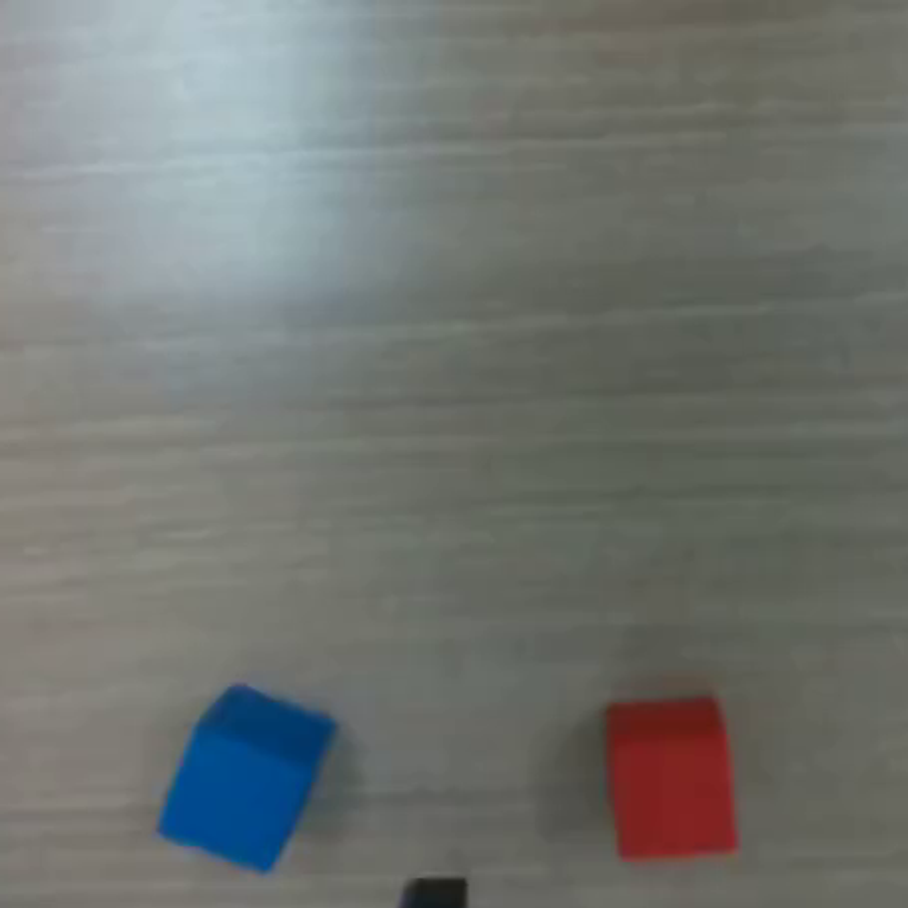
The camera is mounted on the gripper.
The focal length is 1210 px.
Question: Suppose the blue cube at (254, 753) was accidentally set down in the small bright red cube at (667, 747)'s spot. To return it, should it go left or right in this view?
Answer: left

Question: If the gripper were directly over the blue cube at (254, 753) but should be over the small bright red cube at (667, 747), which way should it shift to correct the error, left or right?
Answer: right

